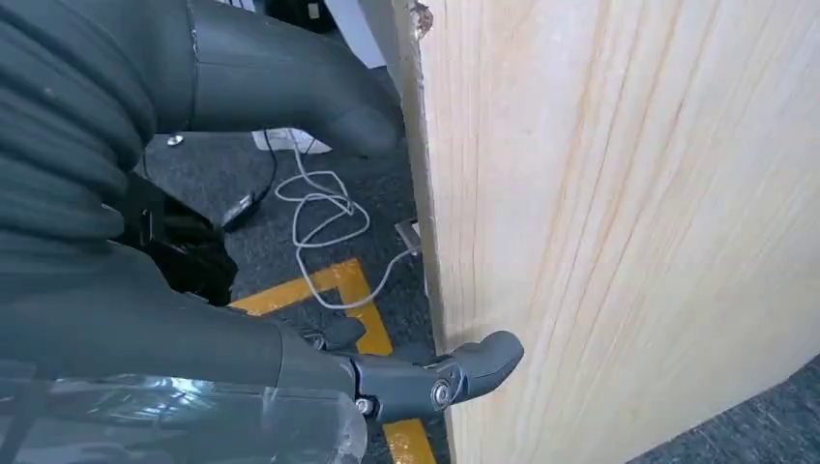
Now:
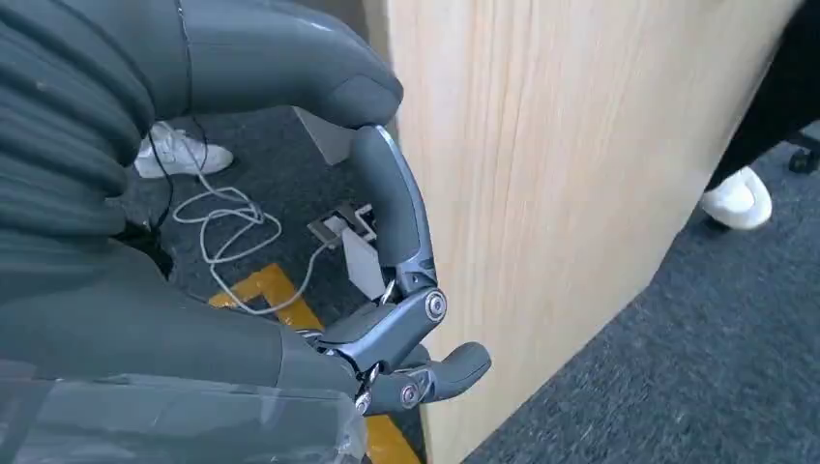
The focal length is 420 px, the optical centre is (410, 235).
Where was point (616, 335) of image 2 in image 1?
[721, 436]
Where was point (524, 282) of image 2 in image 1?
[605, 394]
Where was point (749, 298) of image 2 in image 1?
out of view
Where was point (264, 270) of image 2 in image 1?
[344, 263]
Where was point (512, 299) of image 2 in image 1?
[585, 409]
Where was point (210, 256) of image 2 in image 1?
[298, 239]
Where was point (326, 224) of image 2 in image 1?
[414, 228]
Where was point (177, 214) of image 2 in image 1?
[279, 190]
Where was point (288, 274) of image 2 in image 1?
[366, 273]
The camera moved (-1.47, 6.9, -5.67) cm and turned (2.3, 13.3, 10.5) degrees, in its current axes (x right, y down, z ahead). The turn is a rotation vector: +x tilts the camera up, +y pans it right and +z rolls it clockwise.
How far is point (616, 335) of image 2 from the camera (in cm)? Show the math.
Same point in image 1: (721, 436)
Lens distortion: small
Without the rotation = (721, 436) rotated by (-2.3, -13.3, -10.5) degrees = (622, 383)
Parallax in y = 383 - 335 = 48 px
Pixels from centre = 383 - 235 = 148 px
Depth = (focal length * move down - pixels from centre * move ahead) / parallax = (420 * 6.9 - 148 * (-5.67)) / 48 = (2898 - (-839.16)) / 48 = 3737.16 / 48 = 77.9 cm
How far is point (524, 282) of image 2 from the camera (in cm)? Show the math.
Same point in image 1: (605, 394)
Lens distortion: small
Without the rotation = (605, 394) rotated by (-2.3, -13.3, -10.5) degrees = (523, 372)
Parallax in y = 372 - 282 = 90 px
Pixels from centre = 372 - 235 = 137 px
Depth = (focal length * move down - pixels from centre * move ahead) / parallax = (420 * 6.9 - 137 * (-5.67)) / 90 = (2898 - (-776.79)) / 90 = 3674.79 / 90 = 40.8 cm
